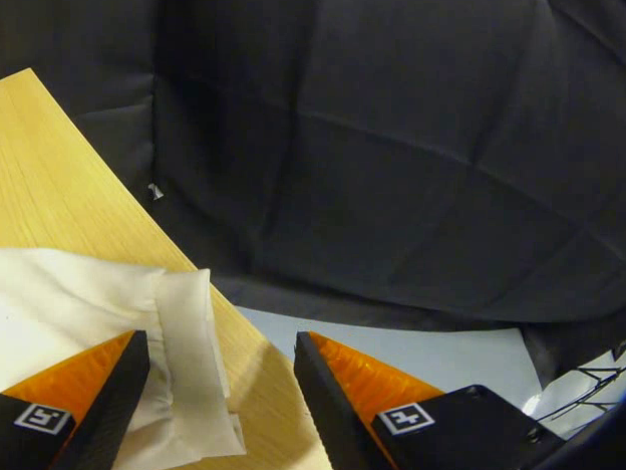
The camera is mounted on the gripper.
### Compute the depth of the sleeve cuff at pixel (190, 363) in camera coordinates.
Approx. 14.0 centimetres

### How do the point at (234, 206) and the point at (453, 34) compare, which is closer to the camera?
The point at (453, 34)

### How far into the scene is the point at (296, 119), counting from the camera?
Approx. 47.1 centimetres

### Checking: how far is the point at (459, 72) from my camera right now?
Approx. 37.7 centimetres

### Give me the range from the camera to the point at (46, 176).
Approx. 18.3 centimetres

### Camera-to-point at (279, 50) range?
Approx. 39.4 centimetres

